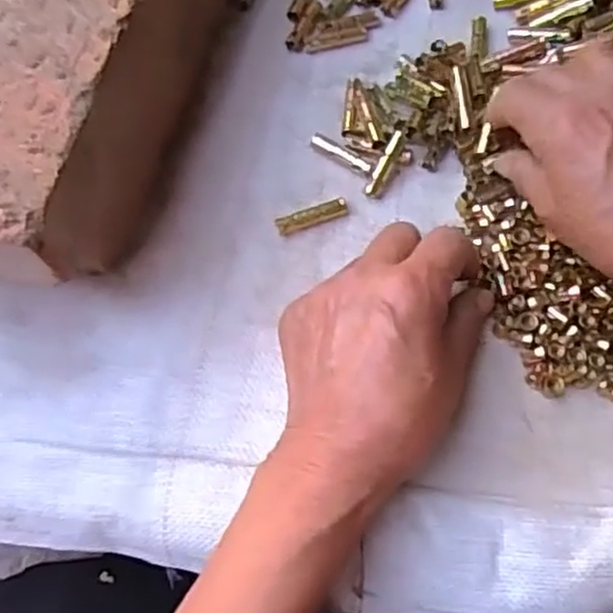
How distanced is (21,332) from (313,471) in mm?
164

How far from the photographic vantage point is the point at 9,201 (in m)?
0.274

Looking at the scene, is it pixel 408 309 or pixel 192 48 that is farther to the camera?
pixel 192 48

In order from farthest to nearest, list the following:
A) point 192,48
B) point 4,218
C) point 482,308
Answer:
1. point 192,48
2. point 482,308
3. point 4,218

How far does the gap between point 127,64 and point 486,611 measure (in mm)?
288

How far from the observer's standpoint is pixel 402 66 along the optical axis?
41.6 cm

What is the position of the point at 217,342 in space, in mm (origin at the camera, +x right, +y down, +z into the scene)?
(-43, 17, 355)

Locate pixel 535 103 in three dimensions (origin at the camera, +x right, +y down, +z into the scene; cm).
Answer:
(10.6, -9.3, 31.0)

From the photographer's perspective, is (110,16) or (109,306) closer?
(110,16)

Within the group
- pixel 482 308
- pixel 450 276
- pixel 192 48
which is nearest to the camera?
pixel 450 276

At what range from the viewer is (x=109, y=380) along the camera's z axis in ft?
1.130

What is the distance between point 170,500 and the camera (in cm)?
32.5

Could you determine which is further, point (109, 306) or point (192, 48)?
point (192, 48)

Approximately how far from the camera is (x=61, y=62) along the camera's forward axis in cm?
30.7

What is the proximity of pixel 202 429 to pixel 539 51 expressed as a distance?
28.5 centimetres

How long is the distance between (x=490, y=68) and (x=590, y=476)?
0.235 meters

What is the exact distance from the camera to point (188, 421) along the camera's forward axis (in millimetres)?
337

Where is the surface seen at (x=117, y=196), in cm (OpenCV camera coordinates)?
(-9.0, -5.3, 34.2)

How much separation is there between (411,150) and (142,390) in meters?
0.193

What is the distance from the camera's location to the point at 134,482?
328 mm

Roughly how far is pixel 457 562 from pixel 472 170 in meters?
0.203

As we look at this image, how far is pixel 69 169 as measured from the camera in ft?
0.957

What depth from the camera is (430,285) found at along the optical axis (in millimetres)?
292
